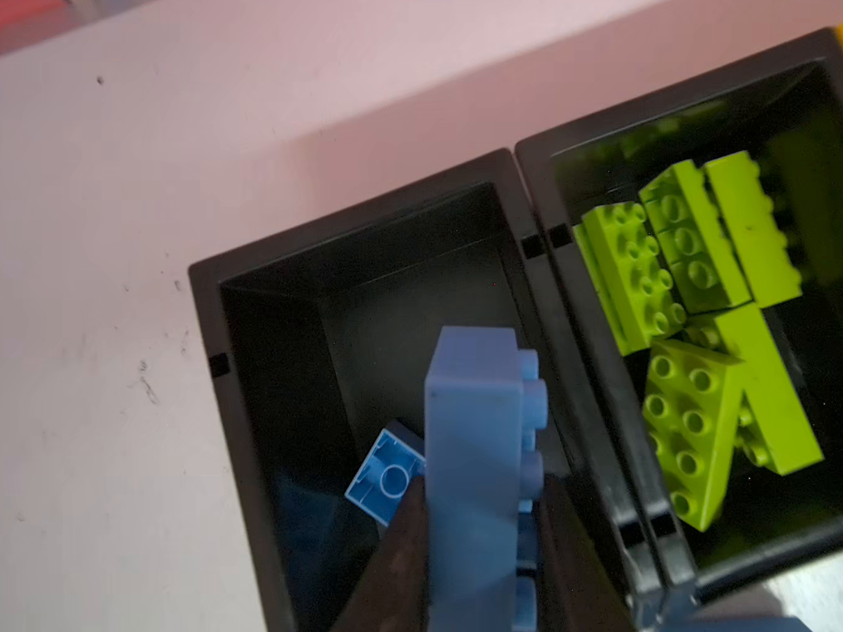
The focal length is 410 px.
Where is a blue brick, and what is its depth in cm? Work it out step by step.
Pixel: (473, 416)
Edges: (425, 484), (523, 485)
Size in the image = √((523 - 425)² + (485 - 484)²) = 98 px
True size ≈ 2.0 cm
Distance = focal length · true size / size in the image = 410 · 2.0 / 98 = 8.4 cm
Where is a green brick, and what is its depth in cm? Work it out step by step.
Pixel: (697, 300)
Edges: (662, 253), (722, 229)
Size in the image = √((722 - 662)² + (253 - 229)²) = 65 px
True size ≈ 2.9 cm
Distance = focal length · true size / size in the image = 410 · 2.9 / 65 = 18.3 cm
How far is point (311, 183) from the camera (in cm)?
23.1
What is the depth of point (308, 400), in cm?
18.0
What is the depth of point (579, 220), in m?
0.216
